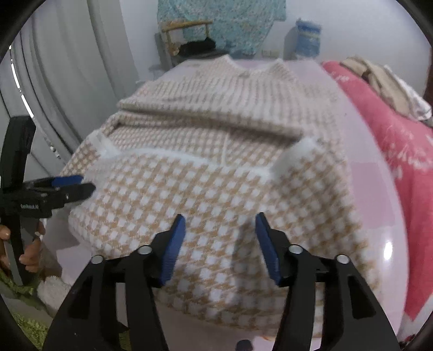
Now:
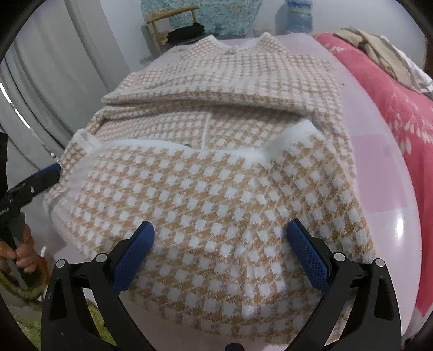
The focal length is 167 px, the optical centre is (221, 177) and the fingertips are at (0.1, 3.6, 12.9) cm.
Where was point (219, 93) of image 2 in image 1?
[239, 117]
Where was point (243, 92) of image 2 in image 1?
[260, 118]
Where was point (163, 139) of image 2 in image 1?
[184, 152]
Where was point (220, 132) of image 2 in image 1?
[236, 152]
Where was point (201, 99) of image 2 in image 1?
[221, 119]
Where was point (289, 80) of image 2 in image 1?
[299, 110]
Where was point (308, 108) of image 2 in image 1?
[314, 138]
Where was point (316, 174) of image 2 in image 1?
[318, 185]
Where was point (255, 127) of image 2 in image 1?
[268, 151]
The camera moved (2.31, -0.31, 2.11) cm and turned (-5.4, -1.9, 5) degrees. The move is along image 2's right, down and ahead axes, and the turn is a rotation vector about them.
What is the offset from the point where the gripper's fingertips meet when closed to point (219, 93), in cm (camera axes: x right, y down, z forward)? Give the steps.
Same point in image 1: (239, 117)
Lens distortion: small
With the camera's turn undone = (239, 117) rotated by (5.4, 1.9, -5) degrees = (239, 97)
Shift in x = 239 - 219 = 20 px
Pixels from centre = 239 - 221 = 18 px
Depth = (focal length × move right - pixels from centre × move ahead) / shift = (167 × 2.31 - 18 × 2.11) / 20 = (385.77 - 37.98) / 20 = 347.79 / 20 = 17.4 cm
Right of the camera ≈ -0.2 cm
Down from the camera ≈ -9.6 cm
From the fingertips = (right, down, depth) - fingertips = (-0.2, -9.6, 17.4) - (0.1, 3.6, 12.9) = (-0.3, -13.2, 4.5) cm
If I closed now, would that point be between the fingertips? no
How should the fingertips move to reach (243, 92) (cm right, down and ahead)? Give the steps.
Same point in image 1: (260, 118)
Lens distortion: too large to triangulate
Depth by eye ≈ 16.4 cm
Right of the camera ≈ 2.4 cm
Down from the camera ≈ -9.2 cm
From the fingertips = (right, down, depth) - fingertips = (2.4, -9.2, 16.4) - (0.1, 3.6, 12.9) = (2.3, -12.8, 3.5) cm
If I closed now, would that point be between the fingertips? no
